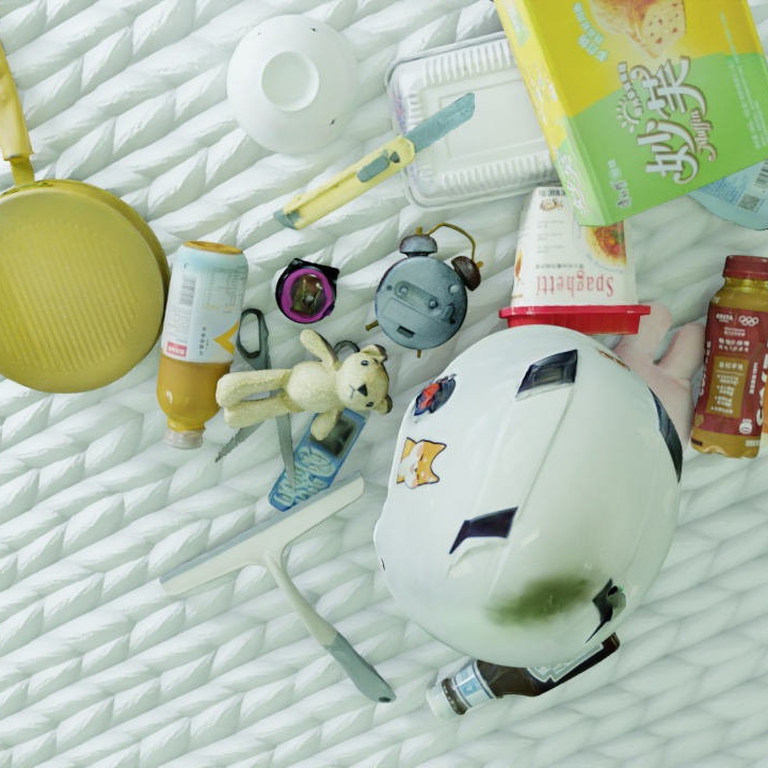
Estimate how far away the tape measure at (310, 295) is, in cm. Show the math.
Opposite edges: (306, 261), (306, 324)
True span parallel to the image plane: about 5.8 cm
Span in pixels = 324 - 261 = 63 px
Focal length: about 980 px
Distance from the camera = focal length * true span / span in pixels = 980 * 5.8 / 63 = 90.2 cm
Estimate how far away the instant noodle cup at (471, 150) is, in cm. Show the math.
Opposite edges: (447, 45), (486, 201)
True span parallel to the image plane: about 13.7 cm
Span in pixels = sqrt((486 - 447)^2 + (201 - 45)^2) = 161 px
Distance from the camera = focal length * true span / span in pixels = 980 * 13.7 / 161 = 83.4 cm
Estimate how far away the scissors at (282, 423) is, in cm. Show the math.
Opposite edges: (350, 340), (287, 496)
True span parallel to the image plane: about 15.8 cm
Span in pixels = sqrt((350 - 287)^2 + (496 - 340)^2) = 168 px
Distance from the camera = focal length * true span / span in pixels = 980 * 15.8 / 168 = 92.2 cm
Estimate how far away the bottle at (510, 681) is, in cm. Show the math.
Opposite edges: (426, 693), (619, 646)
True span parallel to the image plane: about 19.8 cm
Span in pixels = sqrt((619 - 426)^2 + (693 - 646)^2) = 199 px
Distance from the camera = focal length * true span / span in pixels = 980 * 19.8 / 199 = 97.5 cm
